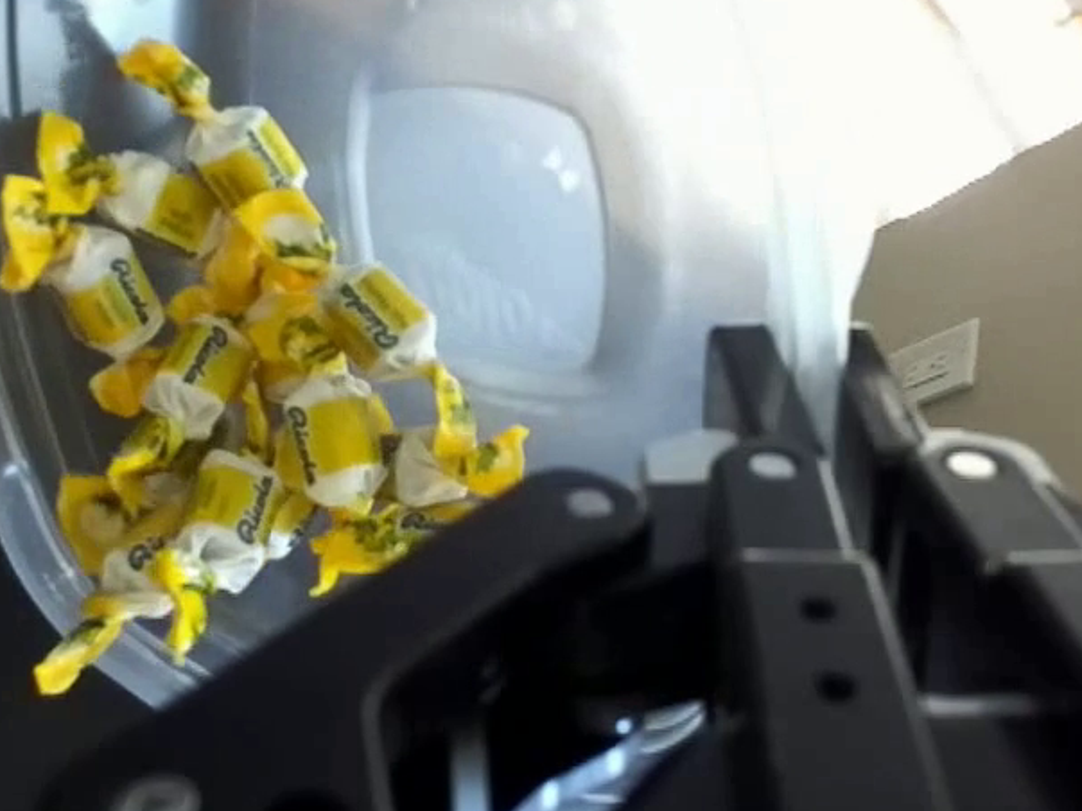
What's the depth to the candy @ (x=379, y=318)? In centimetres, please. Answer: 21 cm from the camera.
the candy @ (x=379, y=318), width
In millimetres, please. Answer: Best guess: 14 mm.
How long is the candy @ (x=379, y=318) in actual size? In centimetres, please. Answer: About 2 cm, I think.
